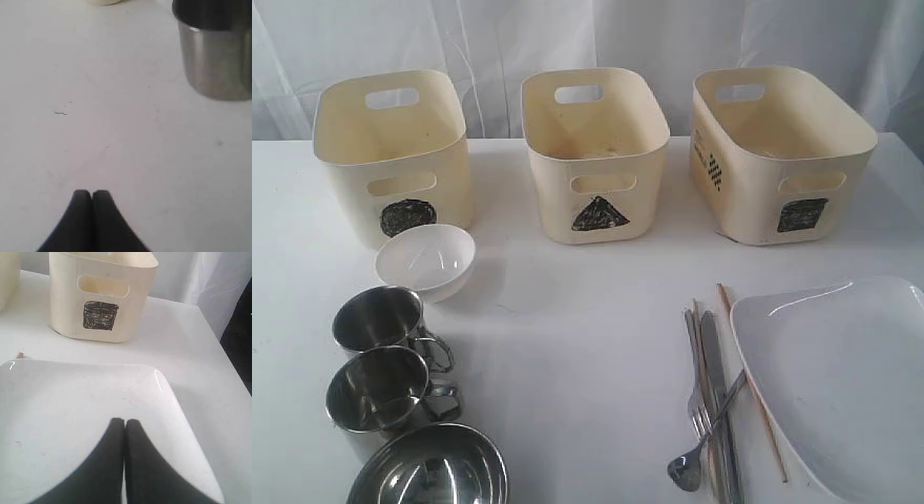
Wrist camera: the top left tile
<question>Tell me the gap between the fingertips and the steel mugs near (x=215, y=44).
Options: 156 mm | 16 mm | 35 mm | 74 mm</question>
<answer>156 mm</answer>
